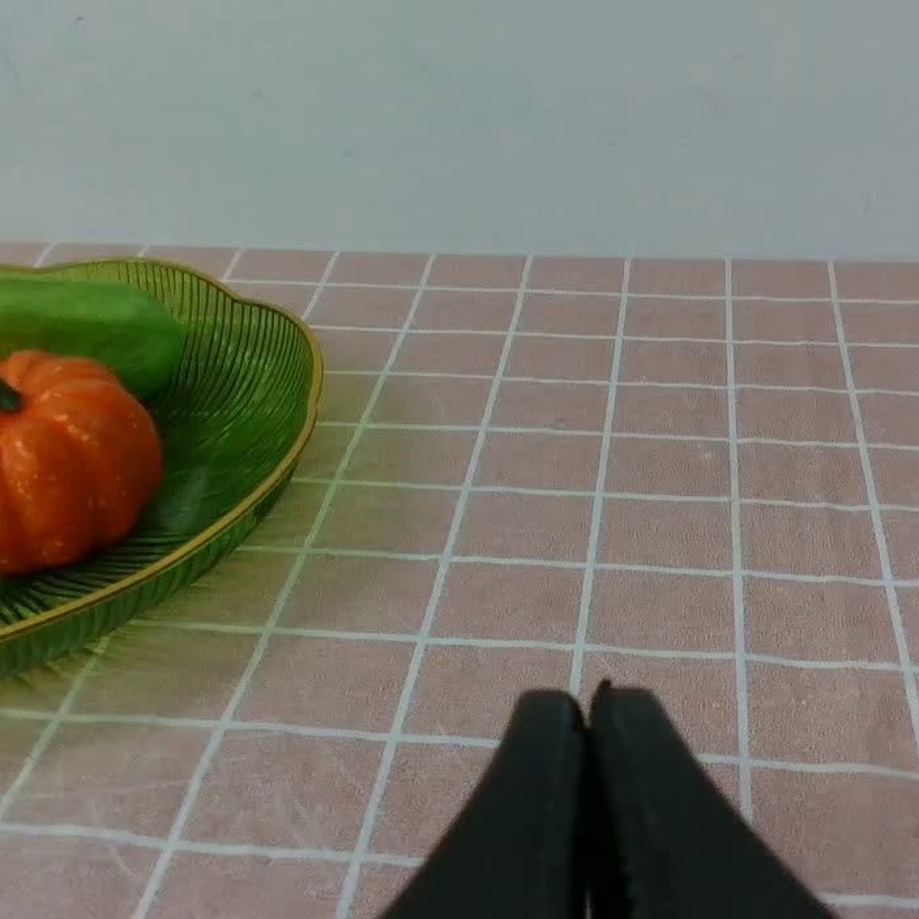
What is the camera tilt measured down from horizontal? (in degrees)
35

